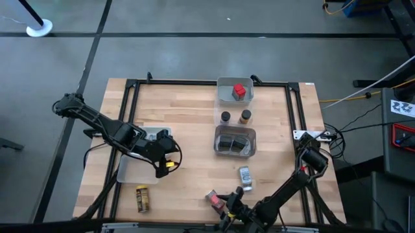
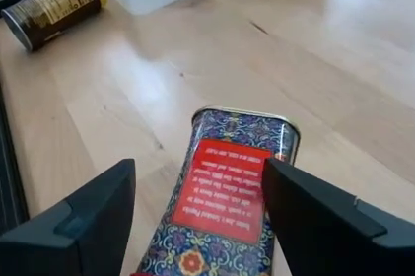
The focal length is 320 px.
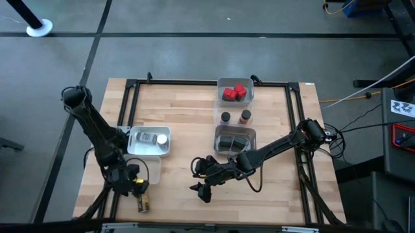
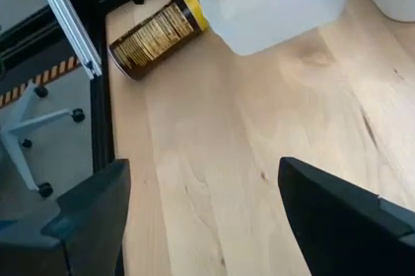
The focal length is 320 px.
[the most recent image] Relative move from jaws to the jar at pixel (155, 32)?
Approximately 3.0 cm to the left, 2.4 cm up and 24.9 cm forward.
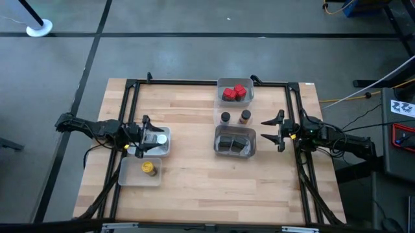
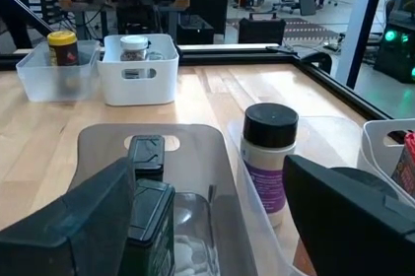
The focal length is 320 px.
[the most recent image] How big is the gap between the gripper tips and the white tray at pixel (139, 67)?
Estimated at 42.8 cm.
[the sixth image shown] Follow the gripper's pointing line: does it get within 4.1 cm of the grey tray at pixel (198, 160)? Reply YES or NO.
NO
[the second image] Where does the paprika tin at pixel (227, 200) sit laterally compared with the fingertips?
0.8 cm to the right to line up with the paprika tin at pixel (227, 200).
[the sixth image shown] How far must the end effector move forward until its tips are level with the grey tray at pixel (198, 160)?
That'd be 20.2 cm.
